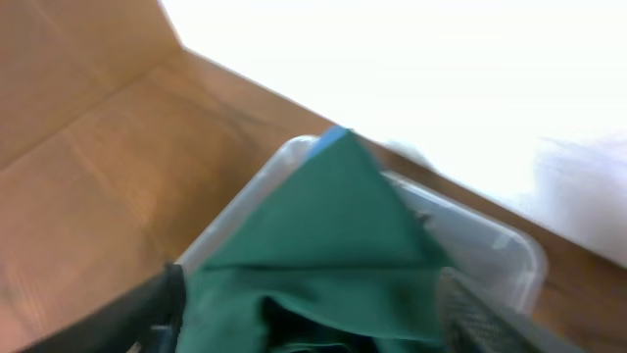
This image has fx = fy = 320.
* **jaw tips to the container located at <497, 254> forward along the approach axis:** 159 millimetres
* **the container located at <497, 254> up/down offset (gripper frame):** Down 112 millimetres
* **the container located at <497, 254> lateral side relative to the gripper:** Right
